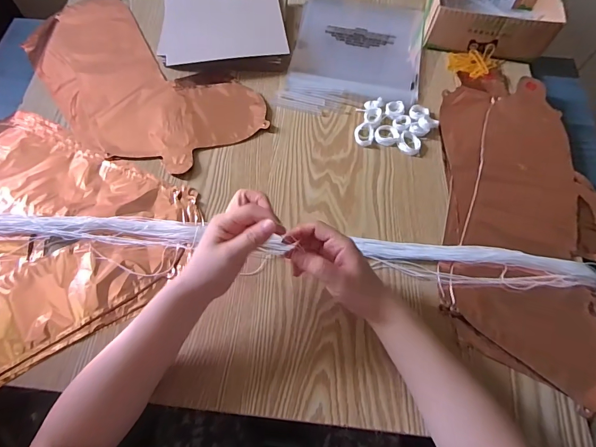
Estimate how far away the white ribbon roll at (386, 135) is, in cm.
54.2
